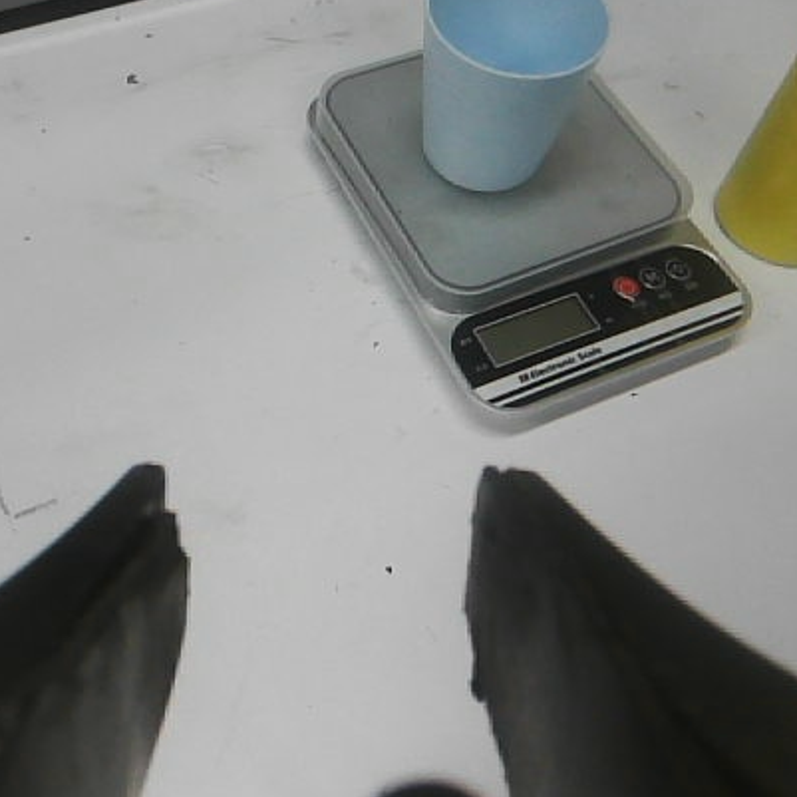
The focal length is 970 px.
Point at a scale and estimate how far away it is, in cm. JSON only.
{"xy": [569, 287], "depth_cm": 44.2}
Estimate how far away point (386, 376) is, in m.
0.435
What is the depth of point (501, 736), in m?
0.116
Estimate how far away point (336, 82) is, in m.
0.485
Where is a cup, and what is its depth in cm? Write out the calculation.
Location: (517, 22)
Endpoints: (424, 72), (589, 72)
Size in the image = 589 − 424 = 165 px
Actual size ≈ 6.6 cm
Distance from the camera = focal length × actual size ÷ size in the image = 970 × 6.6 ÷ 165 = 38.8 cm
